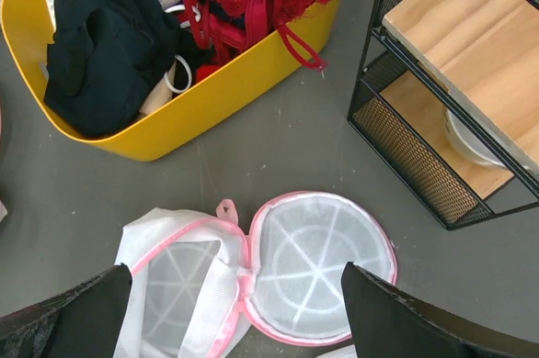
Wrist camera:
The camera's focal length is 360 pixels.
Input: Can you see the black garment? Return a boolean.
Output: True
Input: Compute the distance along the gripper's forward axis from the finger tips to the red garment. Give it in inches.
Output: 8.7
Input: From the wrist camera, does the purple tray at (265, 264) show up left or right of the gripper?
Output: Not visible.
